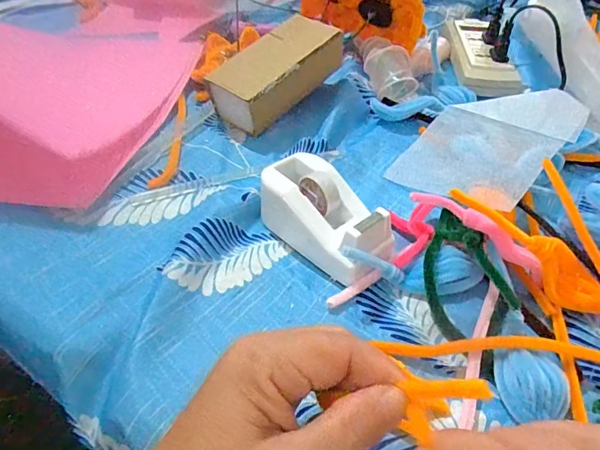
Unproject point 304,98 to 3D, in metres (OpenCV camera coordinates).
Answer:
(0.005, -0.129, 0.456)

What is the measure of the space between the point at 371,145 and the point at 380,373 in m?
0.293

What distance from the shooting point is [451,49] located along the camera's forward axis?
1.800 feet

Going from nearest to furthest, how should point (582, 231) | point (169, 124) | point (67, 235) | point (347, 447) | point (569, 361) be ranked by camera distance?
point (347, 447) < point (569, 361) < point (582, 231) < point (67, 235) < point (169, 124)

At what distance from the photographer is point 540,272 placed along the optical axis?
0.284 m

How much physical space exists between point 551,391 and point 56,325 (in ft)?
0.962

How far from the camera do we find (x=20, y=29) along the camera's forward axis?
614mm

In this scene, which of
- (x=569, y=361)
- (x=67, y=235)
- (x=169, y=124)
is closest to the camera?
(x=569, y=361)

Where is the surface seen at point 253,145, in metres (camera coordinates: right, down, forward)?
(-0.042, -0.073, 0.419)

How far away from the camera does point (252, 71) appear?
16.41 inches

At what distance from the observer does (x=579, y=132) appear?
1.304 ft

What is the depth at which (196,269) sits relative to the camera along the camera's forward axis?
303 millimetres

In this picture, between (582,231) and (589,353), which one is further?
(582,231)

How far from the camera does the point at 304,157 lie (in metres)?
0.344

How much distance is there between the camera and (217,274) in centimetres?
31.1

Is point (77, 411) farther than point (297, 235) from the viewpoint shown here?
No

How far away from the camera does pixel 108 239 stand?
1.099 feet

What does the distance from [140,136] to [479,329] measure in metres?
0.323

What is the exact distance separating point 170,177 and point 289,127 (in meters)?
0.124

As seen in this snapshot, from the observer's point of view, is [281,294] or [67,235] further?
[67,235]

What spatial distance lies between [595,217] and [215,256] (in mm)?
272

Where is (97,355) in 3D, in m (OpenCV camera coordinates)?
(-0.120, 0.078, 0.277)

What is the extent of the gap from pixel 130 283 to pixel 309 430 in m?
0.190
